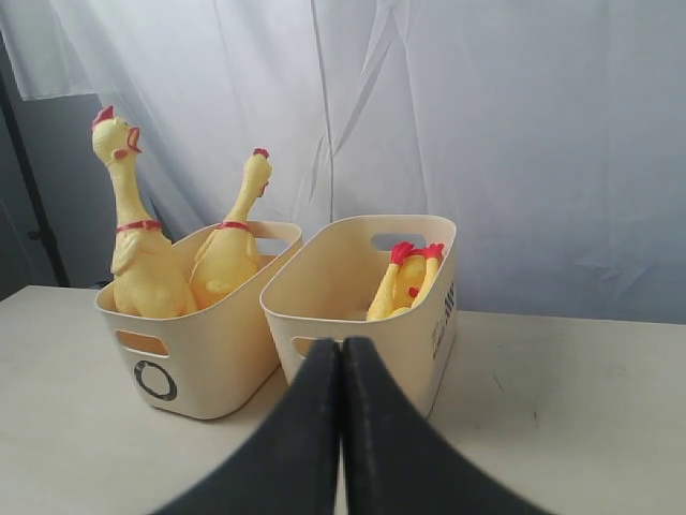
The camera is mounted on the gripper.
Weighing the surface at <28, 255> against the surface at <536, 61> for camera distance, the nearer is the surface at <536, 61>.
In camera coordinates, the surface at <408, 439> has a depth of 7.6 centimetres.
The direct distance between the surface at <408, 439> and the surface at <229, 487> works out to 2.6 centimetres.
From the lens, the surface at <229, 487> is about 6.4 centimetres away.
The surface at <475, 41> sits 66.3 centimetres from the camera.
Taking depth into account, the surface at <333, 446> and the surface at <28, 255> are 146.2 centimetres apart.
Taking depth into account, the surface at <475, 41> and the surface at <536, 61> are 7.8 centimetres apart.
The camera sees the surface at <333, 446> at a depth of 8.3 centimetres.
